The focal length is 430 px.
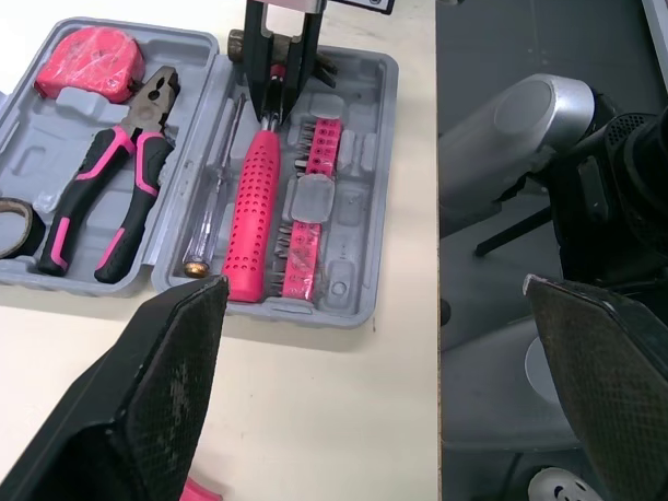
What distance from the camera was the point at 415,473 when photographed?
0.690ft

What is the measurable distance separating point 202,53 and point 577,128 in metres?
0.312

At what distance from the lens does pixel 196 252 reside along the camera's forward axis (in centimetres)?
23.8

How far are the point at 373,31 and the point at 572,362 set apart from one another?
12.79 inches

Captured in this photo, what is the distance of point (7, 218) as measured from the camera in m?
0.250

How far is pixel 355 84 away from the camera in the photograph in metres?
0.307

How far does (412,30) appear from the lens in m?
0.343

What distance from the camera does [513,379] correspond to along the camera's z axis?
1.022ft

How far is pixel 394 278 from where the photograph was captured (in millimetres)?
252

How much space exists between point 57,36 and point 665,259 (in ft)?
1.424

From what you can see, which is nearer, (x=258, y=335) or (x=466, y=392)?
(x=258, y=335)

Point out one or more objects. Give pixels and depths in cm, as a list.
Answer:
- pliers (89, 186): 25.2 cm
- tape roll (7, 231): 24.6 cm
- tape measure (91, 57): 29.0 cm

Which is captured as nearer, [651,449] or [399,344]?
[651,449]

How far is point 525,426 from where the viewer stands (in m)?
0.301

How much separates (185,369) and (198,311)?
0.012m

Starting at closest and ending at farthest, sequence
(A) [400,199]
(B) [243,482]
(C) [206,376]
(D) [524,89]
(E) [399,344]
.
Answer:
(C) [206,376]
(B) [243,482]
(E) [399,344]
(A) [400,199]
(D) [524,89]

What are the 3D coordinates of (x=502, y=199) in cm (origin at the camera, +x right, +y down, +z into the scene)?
(17.5, -5.3, 44.5)

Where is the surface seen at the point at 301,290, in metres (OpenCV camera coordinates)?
(-0.017, 0.021, 0.227)
